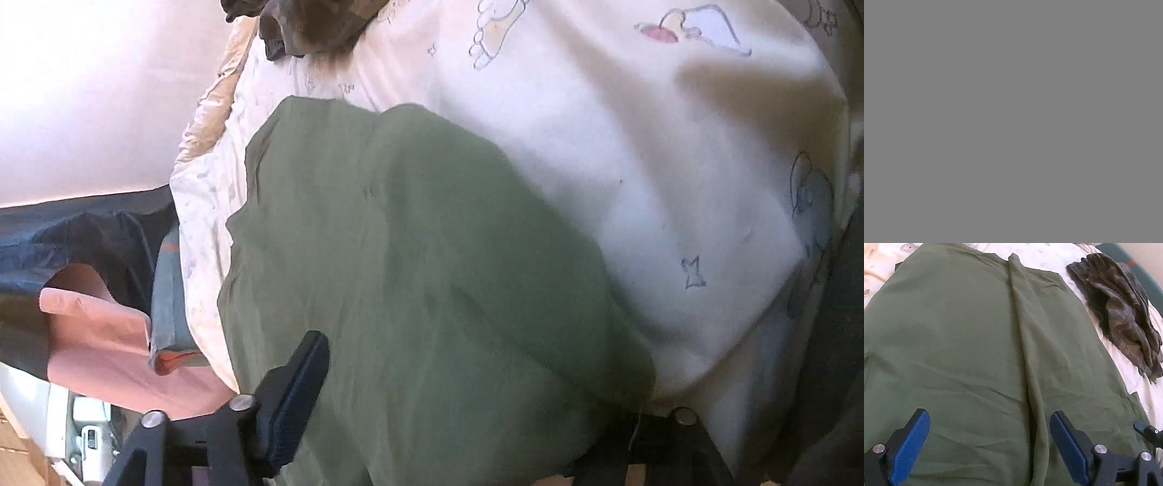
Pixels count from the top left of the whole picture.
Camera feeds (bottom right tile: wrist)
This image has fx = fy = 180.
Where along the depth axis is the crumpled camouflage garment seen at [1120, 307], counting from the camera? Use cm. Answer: Around 38.5 cm.
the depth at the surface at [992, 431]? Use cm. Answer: I'd estimate 15.5 cm.
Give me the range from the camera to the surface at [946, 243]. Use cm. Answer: About 28.7 cm.
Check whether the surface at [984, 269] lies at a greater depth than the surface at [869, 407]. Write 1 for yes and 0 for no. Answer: 1
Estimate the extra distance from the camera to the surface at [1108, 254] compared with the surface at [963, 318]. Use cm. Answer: Looks like 84.7 cm.
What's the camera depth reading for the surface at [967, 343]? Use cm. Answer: About 18.9 cm.
